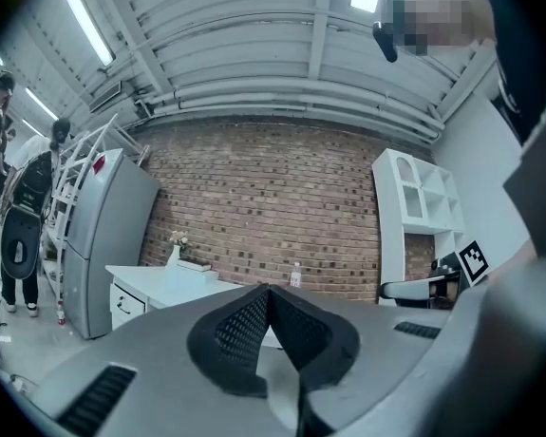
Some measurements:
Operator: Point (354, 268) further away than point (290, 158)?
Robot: No.
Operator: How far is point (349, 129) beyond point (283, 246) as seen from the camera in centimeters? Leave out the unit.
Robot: 29.1
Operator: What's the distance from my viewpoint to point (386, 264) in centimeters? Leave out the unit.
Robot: 91.1
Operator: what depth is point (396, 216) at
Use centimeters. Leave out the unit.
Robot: 86.6
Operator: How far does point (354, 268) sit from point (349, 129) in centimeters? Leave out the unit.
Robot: 152.3
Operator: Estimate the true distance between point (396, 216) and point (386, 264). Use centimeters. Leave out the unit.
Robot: 37.3
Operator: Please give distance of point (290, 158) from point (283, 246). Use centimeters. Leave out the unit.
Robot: 83.7
